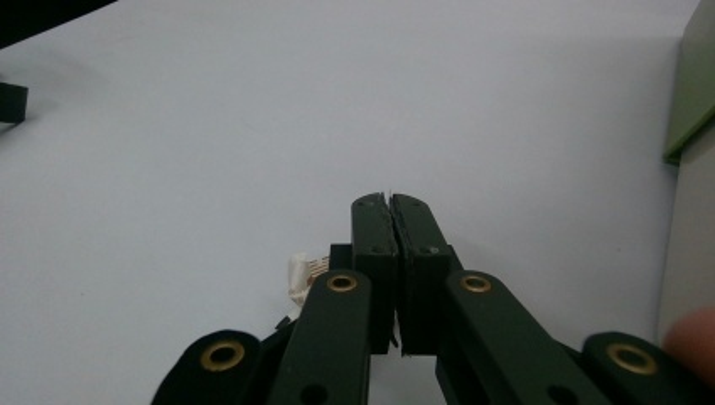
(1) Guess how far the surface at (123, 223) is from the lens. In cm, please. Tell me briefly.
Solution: The surface at (123, 223) is at a depth of 17.1cm.
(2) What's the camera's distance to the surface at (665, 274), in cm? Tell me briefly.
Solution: The distance from the camera to the surface at (665, 274) is 12.4cm.
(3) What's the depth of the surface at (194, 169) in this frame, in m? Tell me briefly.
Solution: From the viewpoint of this photo, the surface at (194, 169) is 0.189m away.
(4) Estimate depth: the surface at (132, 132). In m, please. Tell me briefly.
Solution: Measured from the camera, the surface at (132, 132) is 0.217m away.
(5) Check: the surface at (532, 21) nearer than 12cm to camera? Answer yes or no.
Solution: No
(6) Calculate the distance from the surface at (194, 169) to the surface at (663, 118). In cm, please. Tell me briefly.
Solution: The real-world distance between the surface at (194, 169) and the surface at (663, 118) is approximately 23.2cm.
